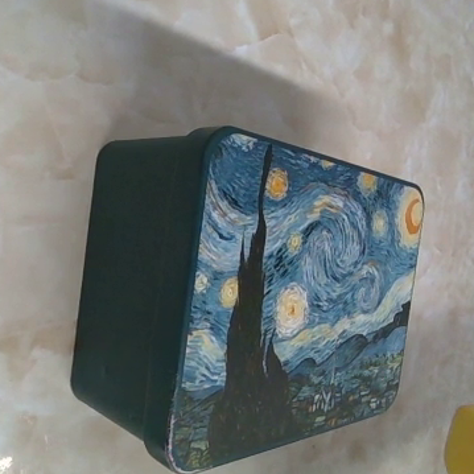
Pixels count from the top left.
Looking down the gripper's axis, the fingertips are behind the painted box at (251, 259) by 10.7 cm.
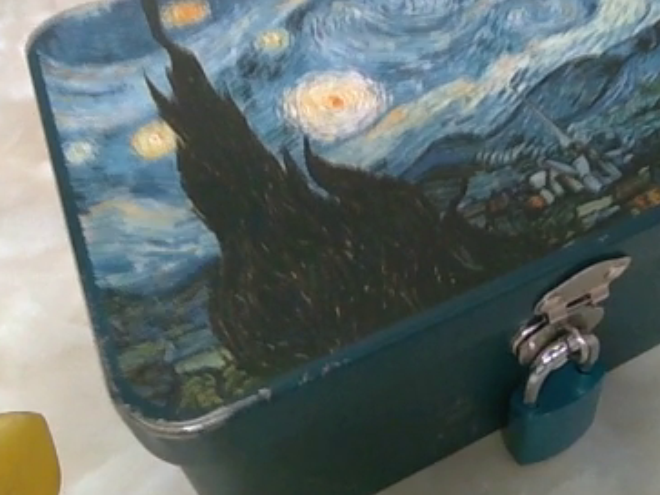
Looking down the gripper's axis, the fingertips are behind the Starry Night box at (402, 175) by 6.6 cm.
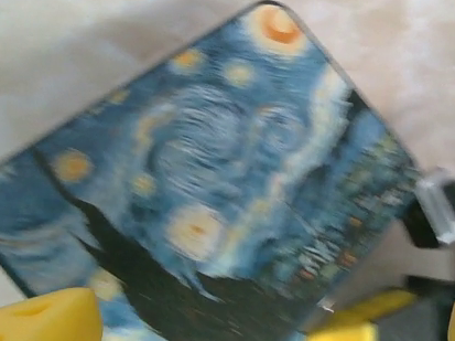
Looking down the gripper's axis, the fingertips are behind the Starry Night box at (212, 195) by 9.0 cm.
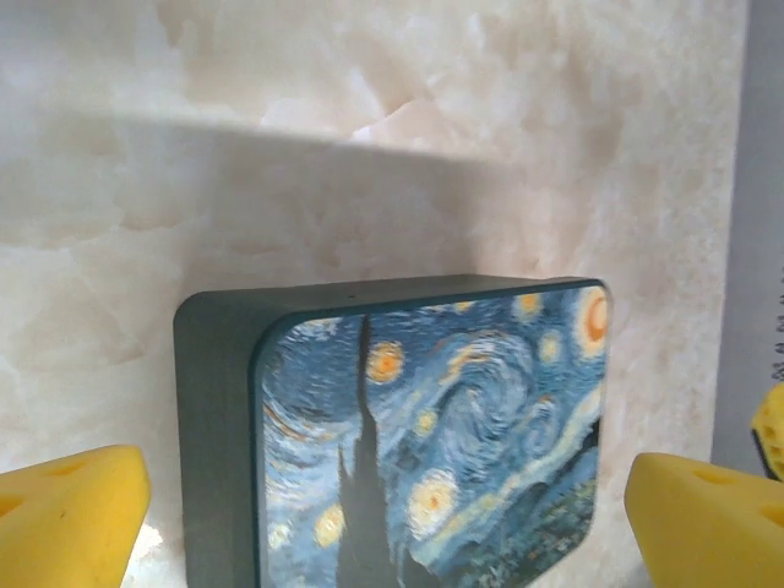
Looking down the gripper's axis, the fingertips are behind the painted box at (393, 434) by 4.2 cm.
